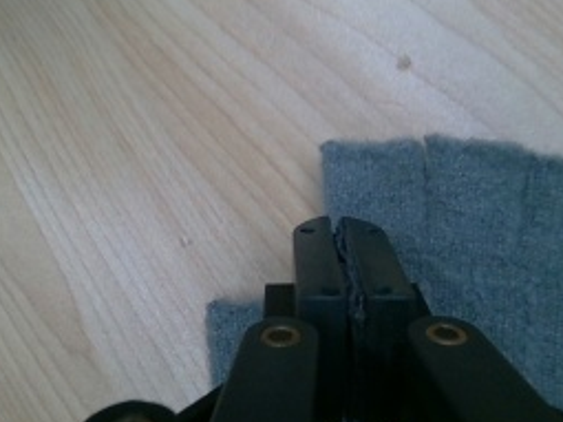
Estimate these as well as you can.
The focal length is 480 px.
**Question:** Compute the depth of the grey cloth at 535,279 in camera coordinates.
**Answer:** About 9.4 centimetres.

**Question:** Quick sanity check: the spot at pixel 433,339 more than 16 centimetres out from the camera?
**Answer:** No

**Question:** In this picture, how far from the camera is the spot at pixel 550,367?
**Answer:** About 9.2 centimetres.

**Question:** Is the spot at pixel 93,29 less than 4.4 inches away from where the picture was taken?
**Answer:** No

